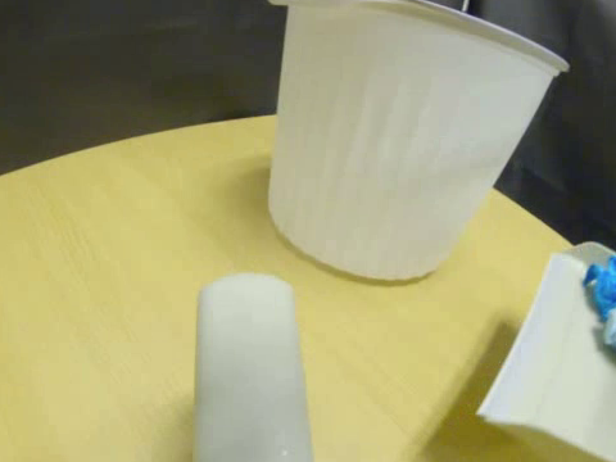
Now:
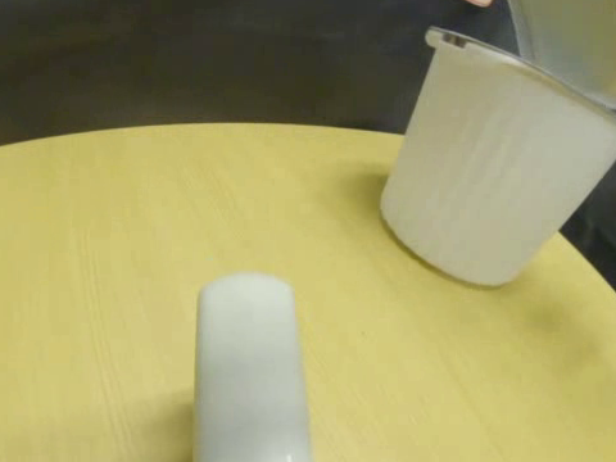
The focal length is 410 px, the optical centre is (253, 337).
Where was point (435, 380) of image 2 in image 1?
[373, 432]
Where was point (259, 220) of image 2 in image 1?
[118, 267]
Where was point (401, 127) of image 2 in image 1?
[271, 106]
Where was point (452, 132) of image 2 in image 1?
[321, 100]
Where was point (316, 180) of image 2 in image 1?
[189, 195]
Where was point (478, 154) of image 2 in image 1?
[362, 121]
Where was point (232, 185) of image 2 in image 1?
[86, 228]
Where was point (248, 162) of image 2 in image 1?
[104, 193]
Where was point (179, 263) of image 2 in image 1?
[29, 352]
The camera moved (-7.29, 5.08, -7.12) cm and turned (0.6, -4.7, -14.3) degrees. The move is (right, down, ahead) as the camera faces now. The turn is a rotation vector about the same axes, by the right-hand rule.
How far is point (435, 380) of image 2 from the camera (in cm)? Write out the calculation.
Match in image 1: (373, 432)
Lens distortion: too large to triangulate
Depth by eye ≈ 31.3 cm
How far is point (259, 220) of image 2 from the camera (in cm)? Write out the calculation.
Match in image 1: (118, 267)
Lens distortion: too large to triangulate
Depth by eye ≈ 40.5 cm
